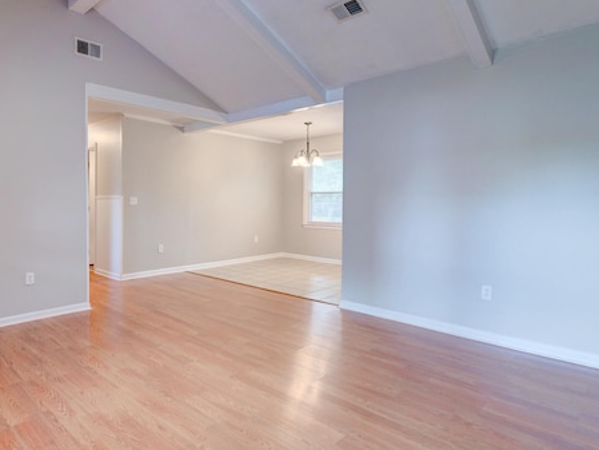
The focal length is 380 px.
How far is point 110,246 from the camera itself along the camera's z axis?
5.63m

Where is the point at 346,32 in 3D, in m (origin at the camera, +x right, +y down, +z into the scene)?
(0.42, -1.79, 3.49)

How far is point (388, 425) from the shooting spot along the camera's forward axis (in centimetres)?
217

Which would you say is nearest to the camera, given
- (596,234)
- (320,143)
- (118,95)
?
(596,234)

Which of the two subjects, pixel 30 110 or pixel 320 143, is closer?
pixel 30 110

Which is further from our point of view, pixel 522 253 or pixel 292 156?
pixel 292 156

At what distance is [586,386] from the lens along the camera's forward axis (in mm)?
2800

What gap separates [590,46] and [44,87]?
4.74m

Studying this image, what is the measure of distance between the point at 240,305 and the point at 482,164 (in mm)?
2825

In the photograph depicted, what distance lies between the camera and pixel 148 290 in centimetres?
486

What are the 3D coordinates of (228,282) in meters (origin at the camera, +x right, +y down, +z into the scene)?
(-1.05, 0.82, 5.50)

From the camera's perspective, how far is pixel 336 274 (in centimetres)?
633

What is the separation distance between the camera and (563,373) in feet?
9.82

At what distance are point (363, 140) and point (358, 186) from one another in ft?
1.62

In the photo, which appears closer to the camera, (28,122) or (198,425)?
(198,425)

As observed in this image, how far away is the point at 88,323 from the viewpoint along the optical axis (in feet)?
11.6

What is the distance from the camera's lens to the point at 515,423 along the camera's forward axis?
2.28 meters

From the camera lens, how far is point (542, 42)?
319cm

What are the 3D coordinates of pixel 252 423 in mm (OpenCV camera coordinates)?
(-263, 1057, 2084)

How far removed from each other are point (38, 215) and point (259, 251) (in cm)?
452

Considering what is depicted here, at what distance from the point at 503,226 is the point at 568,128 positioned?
88 centimetres

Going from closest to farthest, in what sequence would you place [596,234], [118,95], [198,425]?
[198,425] < [596,234] < [118,95]

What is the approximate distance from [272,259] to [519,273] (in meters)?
4.91
